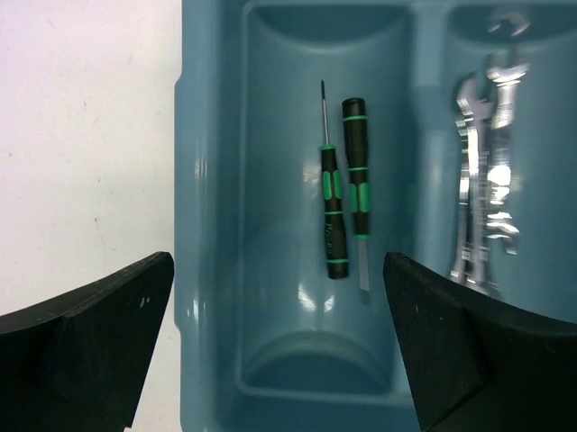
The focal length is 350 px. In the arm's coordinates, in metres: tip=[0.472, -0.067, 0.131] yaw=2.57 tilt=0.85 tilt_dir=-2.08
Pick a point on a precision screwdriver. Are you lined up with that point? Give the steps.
Precision screwdriver: pixel (335, 236)
Where the gripper would land if it went straight down: (295, 235)
Offset right in the image ≈ 0.030 m
Offset up in the image ≈ -0.001 m
Image right, in the arm's axes = (cos(yaw), sin(yaw)) = (cos(2.57), sin(2.57)) = (-0.841, 0.541)
Image up, in the arm's axes = (-sin(yaw), cos(yaw)) = (-0.541, -0.841)
Move = offset right * image right + offset up * image up = 0.030 * (-0.841, 0.541) + (-0.001) * (-0.541, -0.841) = (-0.025, 0.017) m
Goal = tip + move = (0.472, -0.067) + (-0.025, 0.017) = (0.447, -0.050) m
Distance to move = sqrt((-0.025)^2 + 0.017^2) = 0.030 m
Lined up (within 0.02 m)? 0.030 >= 0.02, so no
